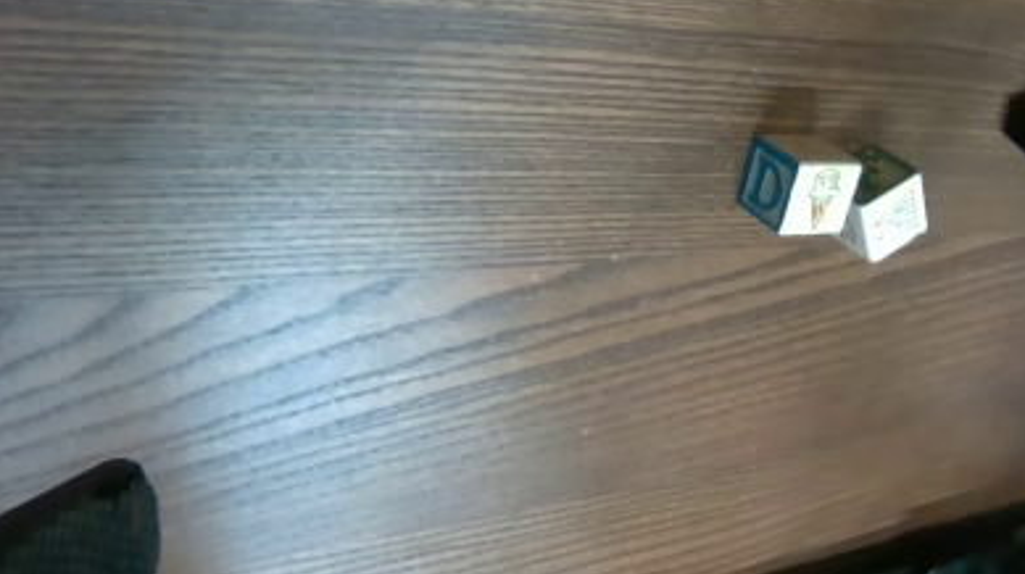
Ignore everything else; how wide is the block at (802, 177)?
(A) 4.0 centimeters
(B) 2.0 centimeters
(C) 8.2 centimeters
Answer: (A) 4.0 centimeters
Compute the depth of the block at (802, 177) in camera coordinates.
(A) 19.5 centimeters
(B) 30.6 centimeters
Answer: (B) 30.6 centimeters
